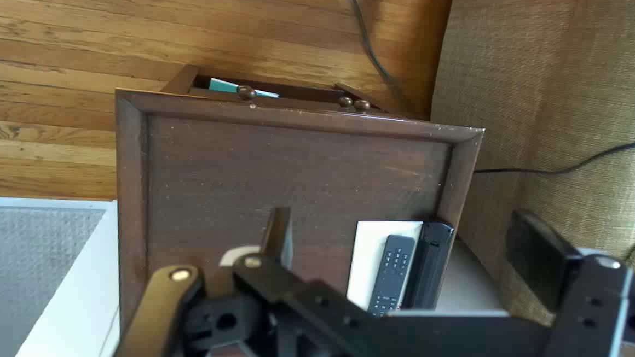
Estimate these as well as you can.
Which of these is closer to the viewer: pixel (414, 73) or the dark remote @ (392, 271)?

dark remote @ (392, 271)

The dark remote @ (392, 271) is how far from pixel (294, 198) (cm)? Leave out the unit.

19.6

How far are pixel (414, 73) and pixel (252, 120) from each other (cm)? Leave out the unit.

89.1

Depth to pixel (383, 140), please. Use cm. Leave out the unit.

57.0

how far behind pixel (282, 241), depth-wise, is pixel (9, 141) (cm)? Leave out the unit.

97.5

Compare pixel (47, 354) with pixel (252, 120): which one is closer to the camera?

pixel (252, 120)

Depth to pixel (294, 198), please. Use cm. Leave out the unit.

57.9

